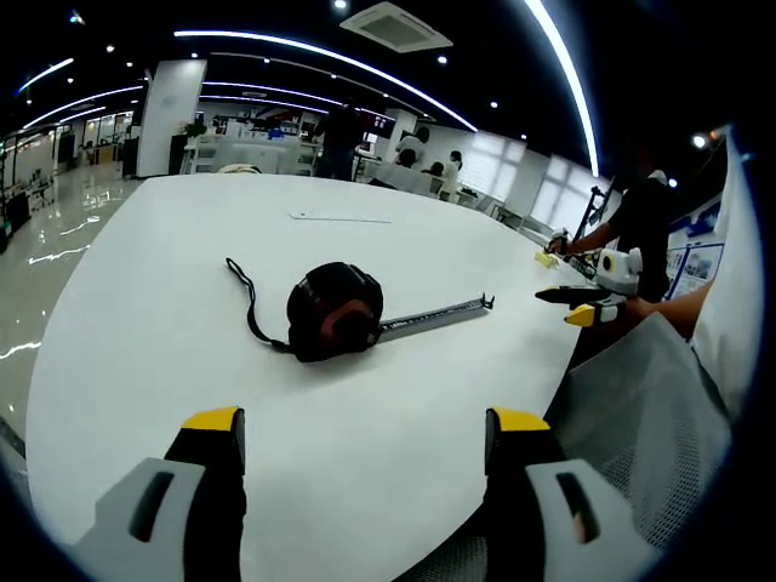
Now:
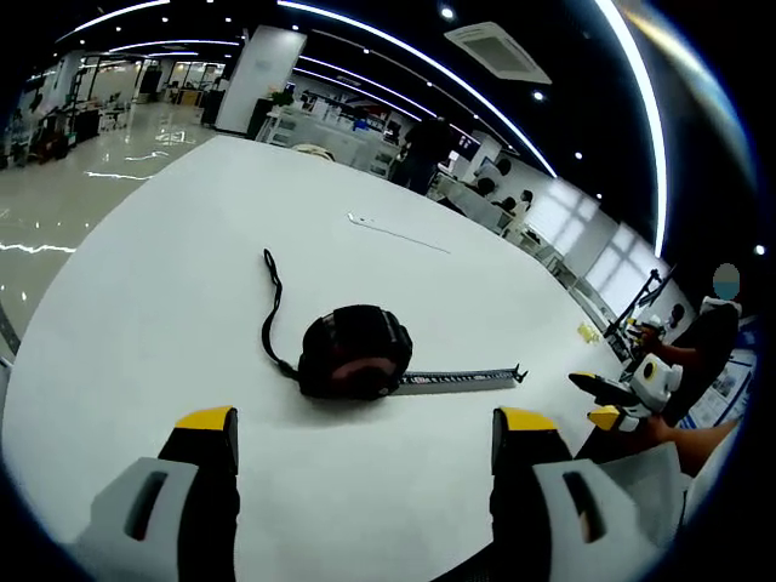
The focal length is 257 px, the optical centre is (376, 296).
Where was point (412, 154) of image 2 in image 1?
[328, 146]
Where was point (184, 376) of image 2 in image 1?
[189, 381]
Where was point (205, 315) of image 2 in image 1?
[191, 326]
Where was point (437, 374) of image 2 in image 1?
[412, 316]
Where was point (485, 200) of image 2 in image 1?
[414, 171]
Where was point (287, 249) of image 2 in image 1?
[246, 254]
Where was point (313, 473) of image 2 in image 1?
[333, 427]
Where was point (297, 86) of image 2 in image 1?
[206, 113]
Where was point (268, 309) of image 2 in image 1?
[246, 305]
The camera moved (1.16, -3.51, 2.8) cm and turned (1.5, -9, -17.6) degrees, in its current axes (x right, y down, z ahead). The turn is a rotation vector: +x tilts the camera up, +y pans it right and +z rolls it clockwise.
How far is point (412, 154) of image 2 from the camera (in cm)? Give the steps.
In image 1: (328, 146)
Lens distortion: too large to triangulate
Depth by eye ≈ 250.0 cm
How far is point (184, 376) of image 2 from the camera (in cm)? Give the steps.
In image 1: (189, 381)
Lens distortion: too large to triangulate
Depth by eye ≈ 15.4 cm
